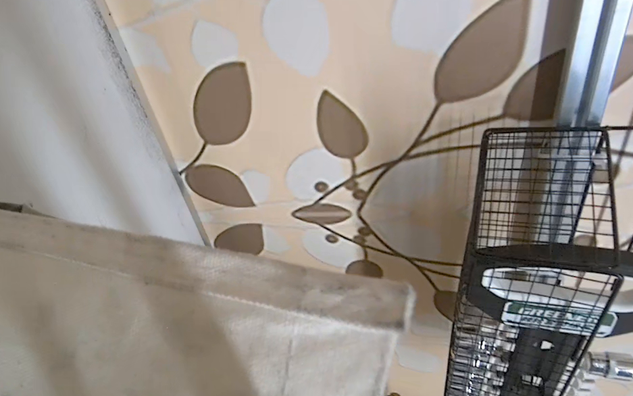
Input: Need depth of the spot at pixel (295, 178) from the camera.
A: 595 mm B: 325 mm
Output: A
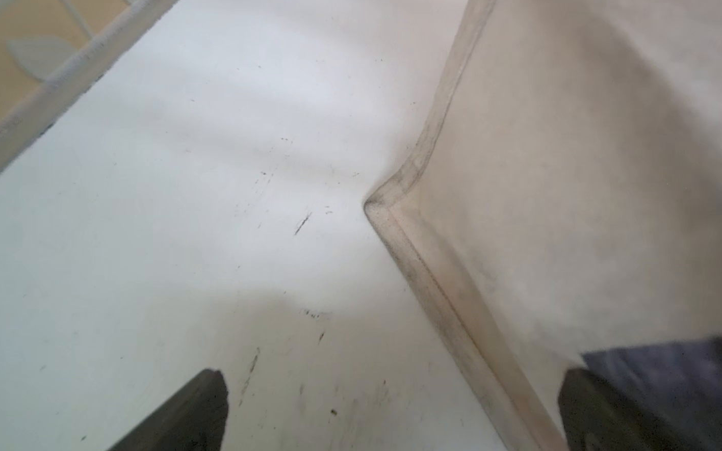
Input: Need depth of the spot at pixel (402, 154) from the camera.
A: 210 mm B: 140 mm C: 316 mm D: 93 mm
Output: A
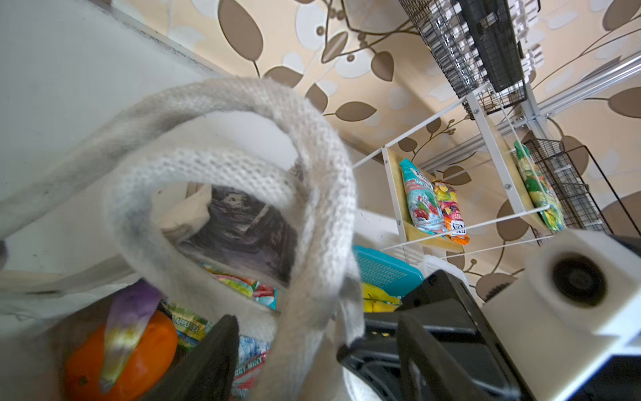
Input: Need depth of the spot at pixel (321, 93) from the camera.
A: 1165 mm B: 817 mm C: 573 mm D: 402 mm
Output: C
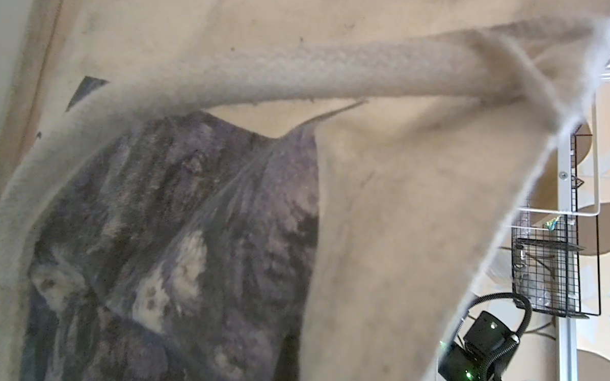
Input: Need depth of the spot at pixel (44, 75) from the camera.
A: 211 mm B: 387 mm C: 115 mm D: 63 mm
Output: A
